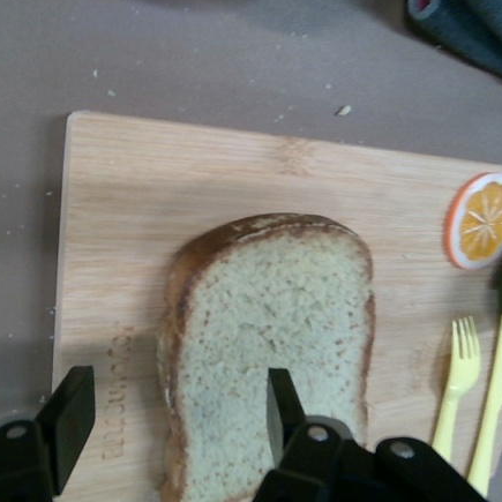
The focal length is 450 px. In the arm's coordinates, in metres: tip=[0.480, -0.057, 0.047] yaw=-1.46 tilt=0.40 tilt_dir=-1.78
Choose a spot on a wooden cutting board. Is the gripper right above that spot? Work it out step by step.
Wooden cutting board: pixel (128, 214)
Going straight down, the gripper lands at: (160, 350)
Error right in the picture ≈ -0.009 m
Error up in the picture ≈ 0.058 m
Picture right, in the arm's axes = (cos(yaw), sin(yaw)) = (cos(-1.46), sin(-1.46)) = (0.111, -0.994)
Picture up, in the arm's axes = (-sin(yaw), cos(yaw)) = (0.994, 0.111)
Move = error right × picture right + error up × picture up = -0.009 × (0.111, -0.994) + 0.058 × (0.994, 0.111) = (0.057, 0.015) m
Goal = tip + move = (0.480, -0.057) + (0.057, 0.015) = (0.537, -0.042) m
Distance to move = √(0.057² + 0.015²) = 0.059 m
Lined up (within 0.02 m)? 0.059 ≥ 0.02, so no
